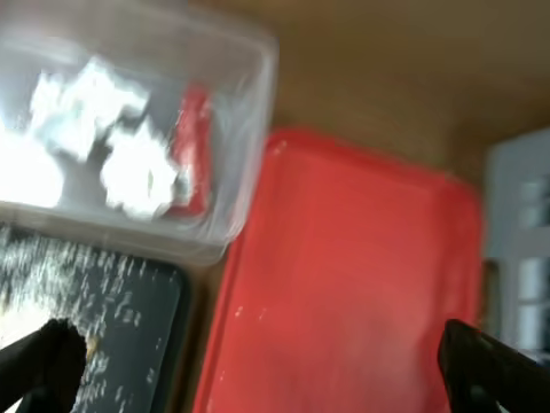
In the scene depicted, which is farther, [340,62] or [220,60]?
[340,62]

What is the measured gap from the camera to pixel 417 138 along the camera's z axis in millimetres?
488

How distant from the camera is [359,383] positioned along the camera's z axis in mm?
399

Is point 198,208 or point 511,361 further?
point 198,208

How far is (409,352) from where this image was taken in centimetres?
42.3

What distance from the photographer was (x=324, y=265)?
413 millimetres

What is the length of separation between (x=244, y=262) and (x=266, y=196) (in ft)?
0.247

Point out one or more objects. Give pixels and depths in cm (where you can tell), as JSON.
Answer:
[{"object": "clear tub", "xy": [237, 149]}, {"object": "black tray", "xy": [142, 310], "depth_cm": 35.0}, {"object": "red wrapper", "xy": [190, 145], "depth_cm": 37.7}]

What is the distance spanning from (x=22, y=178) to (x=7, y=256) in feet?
0.241

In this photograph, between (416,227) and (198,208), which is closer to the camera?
(198,208)

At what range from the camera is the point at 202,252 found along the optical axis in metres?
0.375

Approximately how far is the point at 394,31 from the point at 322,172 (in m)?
0.240

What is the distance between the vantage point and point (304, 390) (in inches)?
14.97

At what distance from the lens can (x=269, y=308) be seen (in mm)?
386

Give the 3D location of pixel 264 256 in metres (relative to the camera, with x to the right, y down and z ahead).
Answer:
(-0.012, 0.053, 0.395)

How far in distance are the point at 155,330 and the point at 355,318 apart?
212 mm

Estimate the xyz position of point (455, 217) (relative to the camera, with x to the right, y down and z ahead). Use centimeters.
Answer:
(22.8, 1.4, 47.7)

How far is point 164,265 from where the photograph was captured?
364 millimetres
